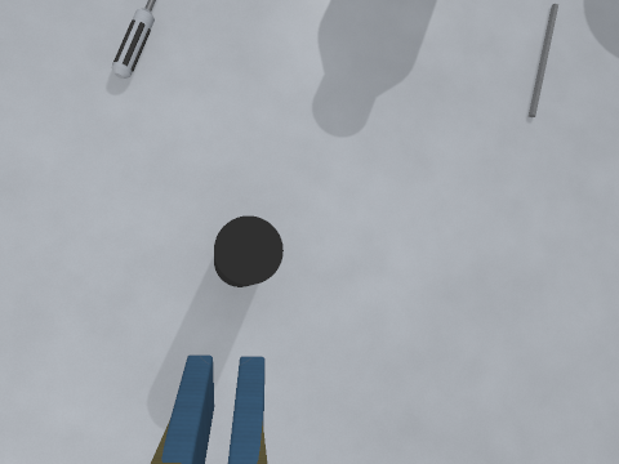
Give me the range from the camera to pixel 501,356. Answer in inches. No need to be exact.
11

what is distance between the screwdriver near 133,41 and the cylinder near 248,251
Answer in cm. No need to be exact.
14

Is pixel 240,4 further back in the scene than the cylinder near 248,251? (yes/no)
Yes.

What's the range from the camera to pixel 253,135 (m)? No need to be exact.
0.26

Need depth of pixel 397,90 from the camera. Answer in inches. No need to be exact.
11

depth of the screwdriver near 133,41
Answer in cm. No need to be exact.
25

